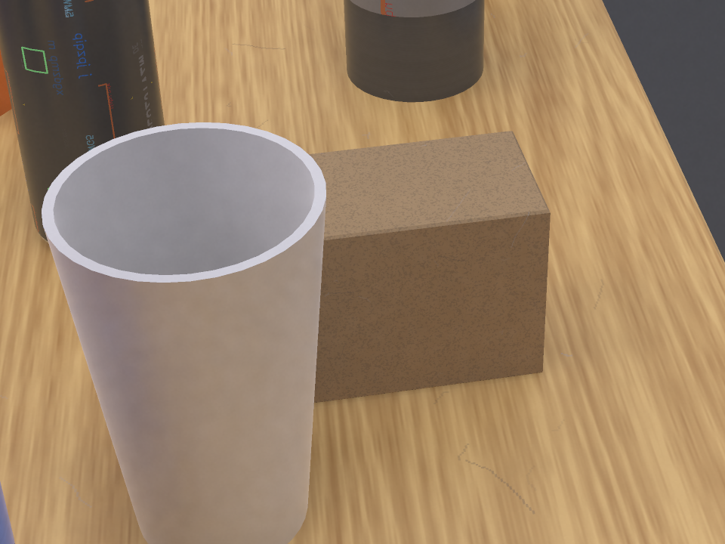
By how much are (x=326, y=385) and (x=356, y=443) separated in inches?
0.90

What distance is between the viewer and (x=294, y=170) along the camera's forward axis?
1.359 feet

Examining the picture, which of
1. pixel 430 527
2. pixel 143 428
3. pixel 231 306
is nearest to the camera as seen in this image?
pixel 231 306

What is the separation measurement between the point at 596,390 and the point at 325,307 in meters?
0.095

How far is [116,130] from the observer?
21.13 inches

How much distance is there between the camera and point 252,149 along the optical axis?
1.387 ft

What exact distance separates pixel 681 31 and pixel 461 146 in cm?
156.3

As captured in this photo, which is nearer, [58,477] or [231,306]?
[231,306]

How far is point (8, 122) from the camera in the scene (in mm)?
649

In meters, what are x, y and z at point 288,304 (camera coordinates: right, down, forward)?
(-0.019, 0.008, 0.389)

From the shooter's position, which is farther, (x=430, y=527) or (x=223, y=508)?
(x=430, y=527)

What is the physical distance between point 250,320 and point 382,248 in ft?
0.305

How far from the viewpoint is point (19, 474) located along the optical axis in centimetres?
47.9

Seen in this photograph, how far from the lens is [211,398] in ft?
1.299

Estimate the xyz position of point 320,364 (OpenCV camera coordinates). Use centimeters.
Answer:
(-1.3, 2.9, 49.0)

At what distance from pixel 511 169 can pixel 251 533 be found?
14.2cm

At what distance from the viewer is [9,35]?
0.518 m

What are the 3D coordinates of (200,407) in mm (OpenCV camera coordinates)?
(-42, 35, 398)

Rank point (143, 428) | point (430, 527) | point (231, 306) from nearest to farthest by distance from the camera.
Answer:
point (231, 306), point (143, 428), point (430, 527)

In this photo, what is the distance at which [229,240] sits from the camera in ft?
1.448

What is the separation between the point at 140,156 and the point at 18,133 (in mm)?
141

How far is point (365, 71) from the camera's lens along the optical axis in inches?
25.68
